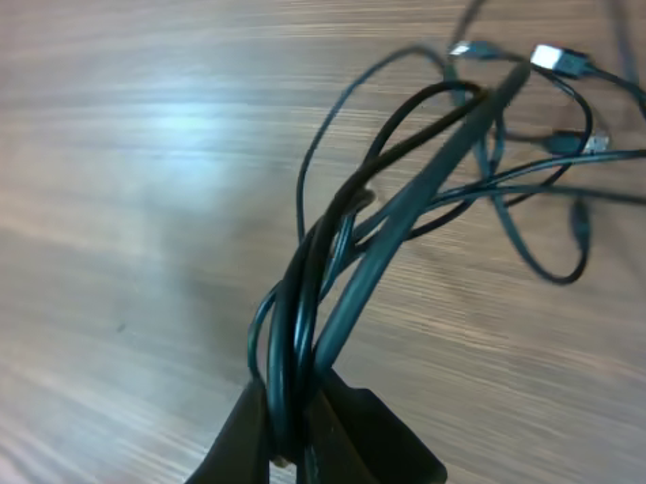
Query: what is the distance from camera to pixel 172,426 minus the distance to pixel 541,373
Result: The gap is 3.6 in.
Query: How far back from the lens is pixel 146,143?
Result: Its depth is about 15.6 in.
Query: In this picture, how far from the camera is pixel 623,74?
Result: It's about 11.1 in away.
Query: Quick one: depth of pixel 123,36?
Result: Depth: 16.0 in.
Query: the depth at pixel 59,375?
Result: About 16.8 in from the camera.
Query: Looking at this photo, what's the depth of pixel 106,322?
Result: Looks like 16.0 in.
